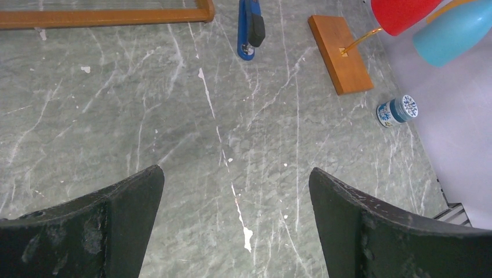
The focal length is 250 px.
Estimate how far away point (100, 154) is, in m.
0.346
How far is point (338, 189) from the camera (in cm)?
10.6
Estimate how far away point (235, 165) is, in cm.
43.1
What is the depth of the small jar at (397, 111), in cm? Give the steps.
Real size ≈ 6.1 cm
Edge pixels: (393, 100), (401, 123)
Apparent size = √((401 − 393)² + (123 − 100)²) = 24 px
Depth = focal length × real size / apparent size = 250 × 6.1 / 24 = 63.5 cm
